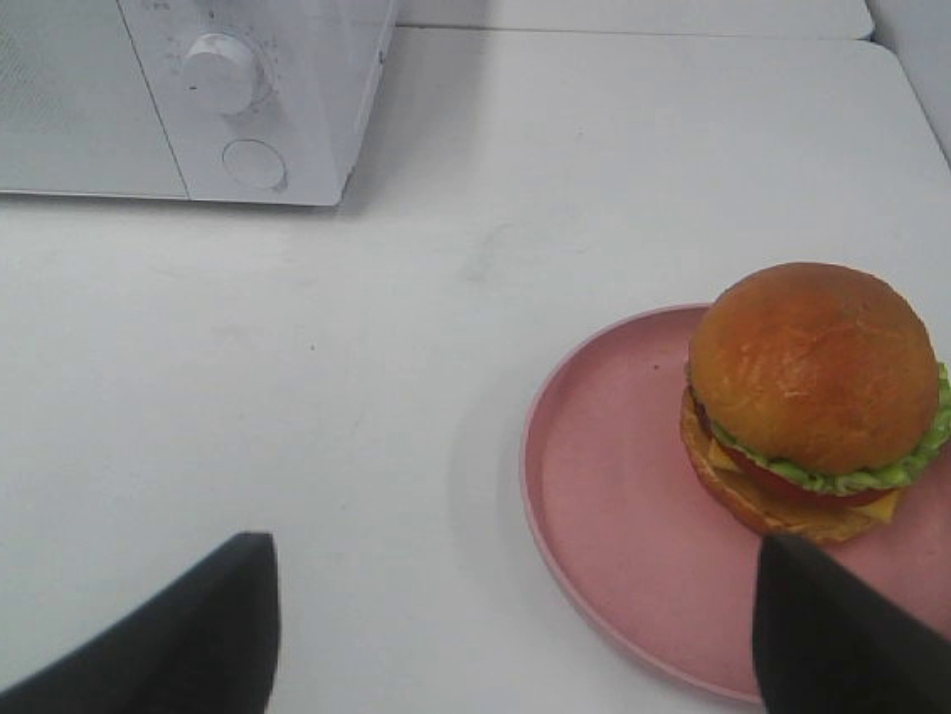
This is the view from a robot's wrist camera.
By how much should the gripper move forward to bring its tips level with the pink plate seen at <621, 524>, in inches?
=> 9.4
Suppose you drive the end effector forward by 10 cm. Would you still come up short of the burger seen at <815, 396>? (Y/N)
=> Y
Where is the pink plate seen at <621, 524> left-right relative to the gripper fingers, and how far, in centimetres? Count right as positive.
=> 5.2
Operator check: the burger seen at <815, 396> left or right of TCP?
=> right
